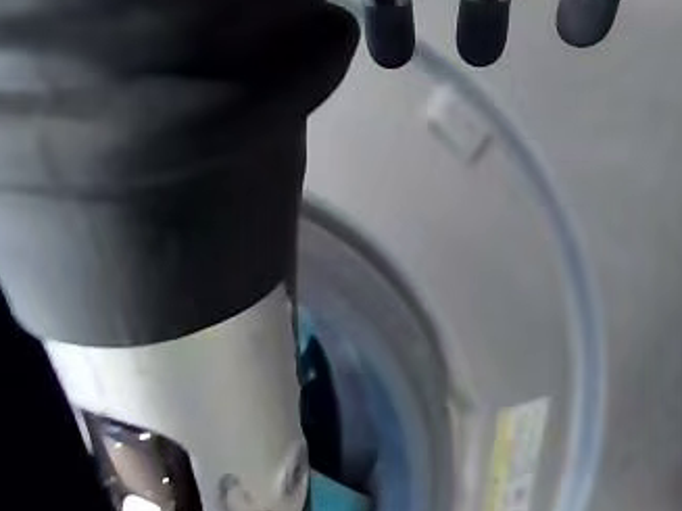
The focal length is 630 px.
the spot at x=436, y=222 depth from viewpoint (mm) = 232
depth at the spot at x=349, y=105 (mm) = 199
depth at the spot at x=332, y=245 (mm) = 216
